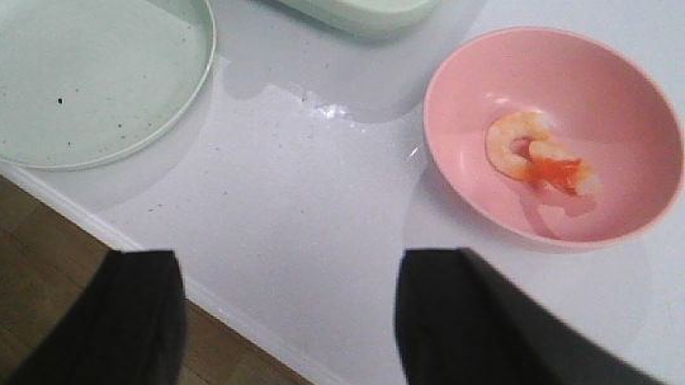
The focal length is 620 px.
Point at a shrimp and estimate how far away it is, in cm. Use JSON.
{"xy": [514, 130], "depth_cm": 37.8}
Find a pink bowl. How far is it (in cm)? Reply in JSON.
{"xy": [610, 116], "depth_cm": 36.5}
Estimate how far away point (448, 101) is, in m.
0.37
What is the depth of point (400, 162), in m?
0.39
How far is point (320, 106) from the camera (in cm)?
41.1
